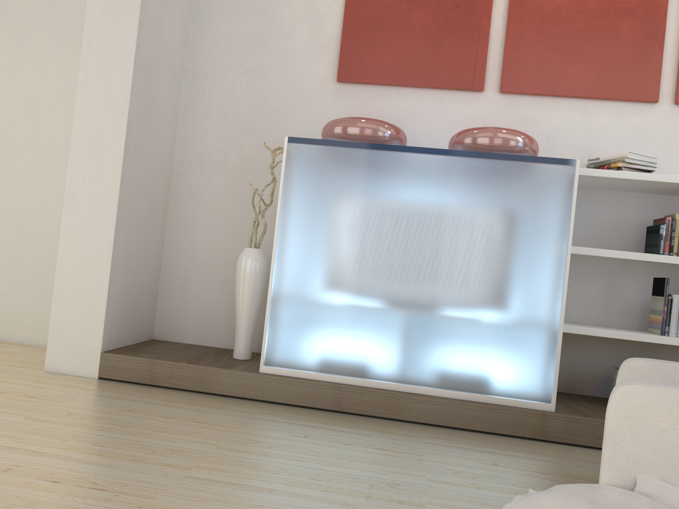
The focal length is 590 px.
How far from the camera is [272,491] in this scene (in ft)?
6.96

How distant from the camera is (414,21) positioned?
403 centimetres

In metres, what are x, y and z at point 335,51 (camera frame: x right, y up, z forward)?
(-0.03, 1.43, 4.13)

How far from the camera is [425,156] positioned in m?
3.35

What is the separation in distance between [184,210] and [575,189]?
2.62m

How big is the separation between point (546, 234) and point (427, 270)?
678 millimetres

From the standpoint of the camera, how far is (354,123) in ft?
11.5

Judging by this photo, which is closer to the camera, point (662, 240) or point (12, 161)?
point (662, 240)

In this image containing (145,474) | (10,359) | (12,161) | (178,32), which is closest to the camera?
(145,474)

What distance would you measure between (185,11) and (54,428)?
299 cm

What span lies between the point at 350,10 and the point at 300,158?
134cm

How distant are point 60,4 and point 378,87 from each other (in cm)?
250

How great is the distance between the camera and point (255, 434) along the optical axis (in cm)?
278

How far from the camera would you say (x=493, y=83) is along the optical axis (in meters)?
3.98

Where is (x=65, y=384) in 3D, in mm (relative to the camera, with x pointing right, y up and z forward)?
(-1549, -736, 3322)

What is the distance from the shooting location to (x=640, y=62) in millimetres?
3829

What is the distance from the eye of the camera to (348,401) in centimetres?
333

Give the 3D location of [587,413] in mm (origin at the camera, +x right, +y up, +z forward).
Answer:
(1382, -886, 3282)

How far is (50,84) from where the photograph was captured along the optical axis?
4419mm

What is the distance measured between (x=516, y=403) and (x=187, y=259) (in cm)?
242

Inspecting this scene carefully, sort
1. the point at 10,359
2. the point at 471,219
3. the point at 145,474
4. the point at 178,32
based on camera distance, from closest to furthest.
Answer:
the point at 145,474, the point at 471,219, the point at 10,359, the point at 178,32

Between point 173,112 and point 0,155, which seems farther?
point 0,155

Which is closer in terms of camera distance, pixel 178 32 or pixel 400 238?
pixel 400 238
